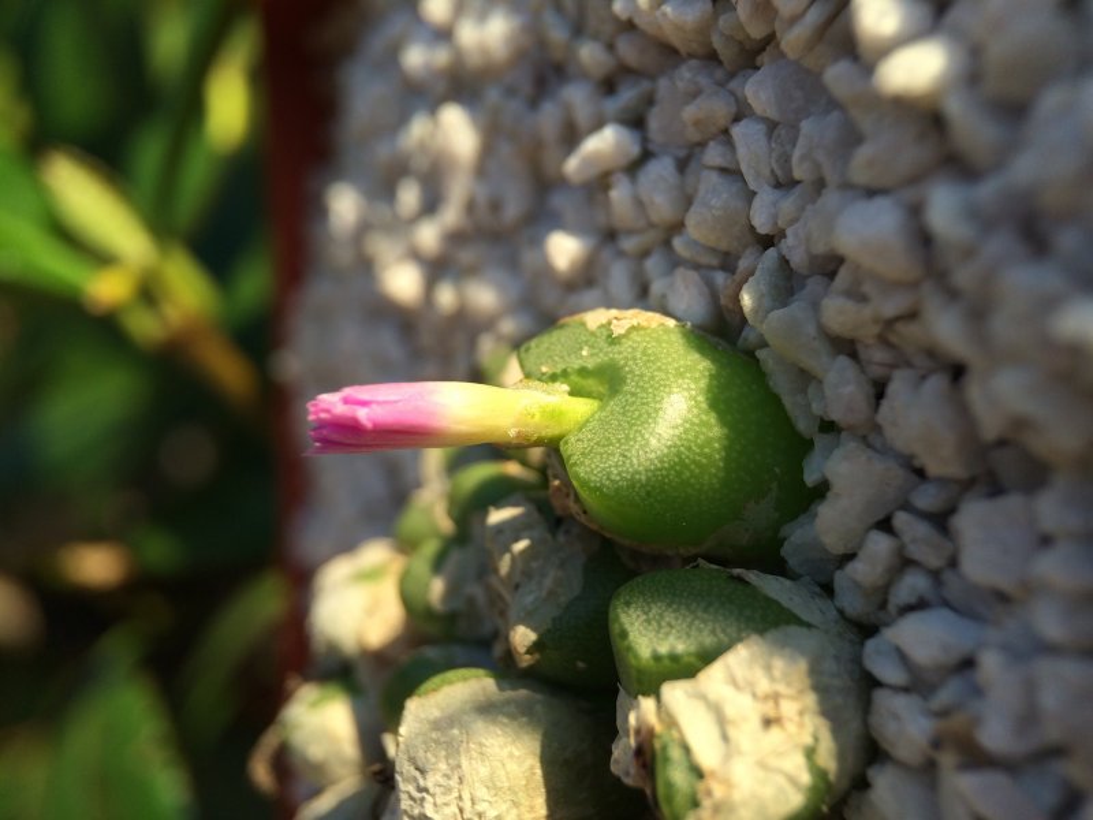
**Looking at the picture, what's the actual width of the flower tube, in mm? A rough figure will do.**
3 mm

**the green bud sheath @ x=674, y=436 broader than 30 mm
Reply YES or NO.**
NO

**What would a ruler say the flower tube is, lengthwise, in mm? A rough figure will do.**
14 mm

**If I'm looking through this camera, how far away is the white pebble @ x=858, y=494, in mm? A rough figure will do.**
78 mm

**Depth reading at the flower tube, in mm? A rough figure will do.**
82 mm

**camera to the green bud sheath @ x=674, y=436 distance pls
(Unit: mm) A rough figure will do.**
81 mm

